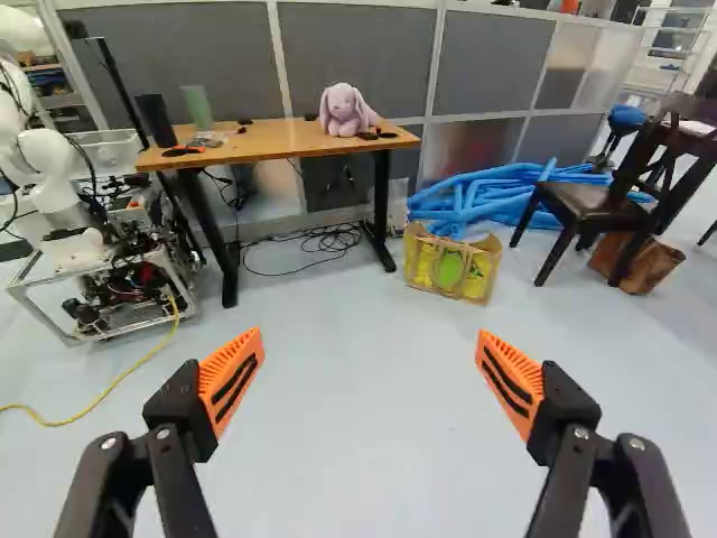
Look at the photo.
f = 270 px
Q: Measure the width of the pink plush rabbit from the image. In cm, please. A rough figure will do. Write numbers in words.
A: Twenty-one centimetres.
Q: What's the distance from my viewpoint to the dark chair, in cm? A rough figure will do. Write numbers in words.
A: One hundred thirty-one centimetres.
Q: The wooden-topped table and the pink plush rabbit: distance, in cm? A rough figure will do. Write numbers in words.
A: Thirty-six centimetres.
